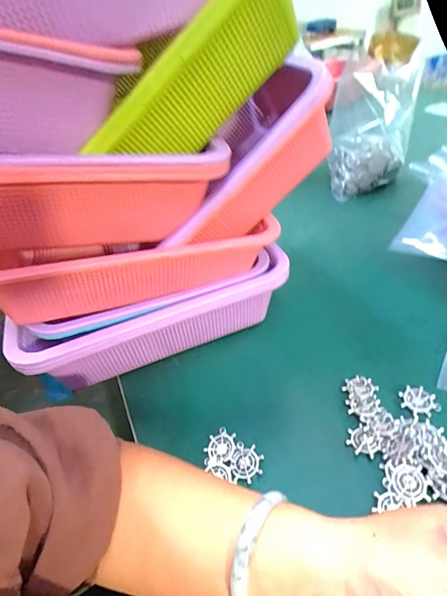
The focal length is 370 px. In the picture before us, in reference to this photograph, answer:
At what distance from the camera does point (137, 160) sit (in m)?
0.27

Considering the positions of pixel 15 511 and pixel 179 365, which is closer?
pixel 15 511

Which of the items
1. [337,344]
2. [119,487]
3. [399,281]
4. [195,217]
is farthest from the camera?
[399,281]

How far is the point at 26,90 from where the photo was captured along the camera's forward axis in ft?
0.71

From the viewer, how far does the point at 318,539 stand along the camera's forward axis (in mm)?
204

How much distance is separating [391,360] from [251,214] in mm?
217

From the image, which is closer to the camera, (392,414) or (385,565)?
(385,565)

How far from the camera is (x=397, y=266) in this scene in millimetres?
543

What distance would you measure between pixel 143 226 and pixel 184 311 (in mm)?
91

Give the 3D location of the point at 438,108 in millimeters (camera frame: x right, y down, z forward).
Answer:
(626, -552, 1055)

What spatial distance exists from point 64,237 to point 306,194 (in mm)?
549

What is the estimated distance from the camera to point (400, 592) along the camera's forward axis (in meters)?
0.17

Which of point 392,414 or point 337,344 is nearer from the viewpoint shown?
point 392,414

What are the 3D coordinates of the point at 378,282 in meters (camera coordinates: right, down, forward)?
(0.221, -0.022, 0.518)

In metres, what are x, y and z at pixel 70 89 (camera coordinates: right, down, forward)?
(-0.098, -0.134, 0.237)

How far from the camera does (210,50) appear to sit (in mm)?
289

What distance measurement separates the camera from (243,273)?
403 mm

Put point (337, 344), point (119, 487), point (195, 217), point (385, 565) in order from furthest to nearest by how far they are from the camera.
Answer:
point (337, 344)
point (195, 217)
point (119, 487)
point (385, 565)

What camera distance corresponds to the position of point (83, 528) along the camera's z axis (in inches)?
8.45

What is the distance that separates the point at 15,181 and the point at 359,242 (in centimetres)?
51.2

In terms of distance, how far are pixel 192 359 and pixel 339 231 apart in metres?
0.37

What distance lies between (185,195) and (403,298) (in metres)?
0.33

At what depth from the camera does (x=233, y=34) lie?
11.49 inches
